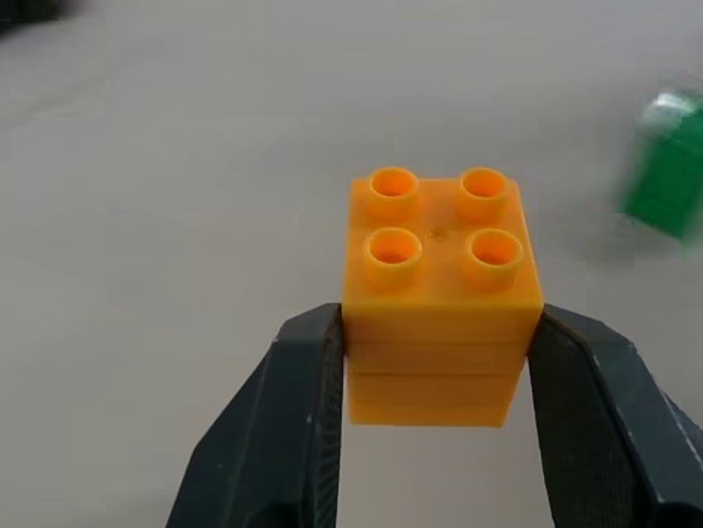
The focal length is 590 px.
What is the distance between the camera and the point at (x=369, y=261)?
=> Looks like 9 centimeters.
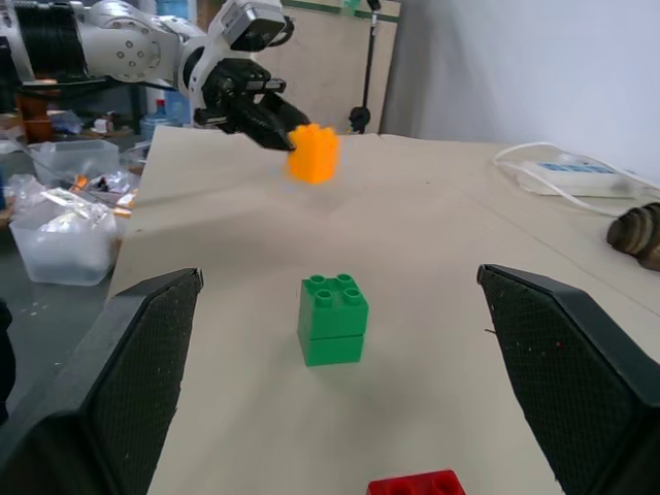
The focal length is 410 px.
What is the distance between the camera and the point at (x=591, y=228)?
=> Looks like 48 centimeters.
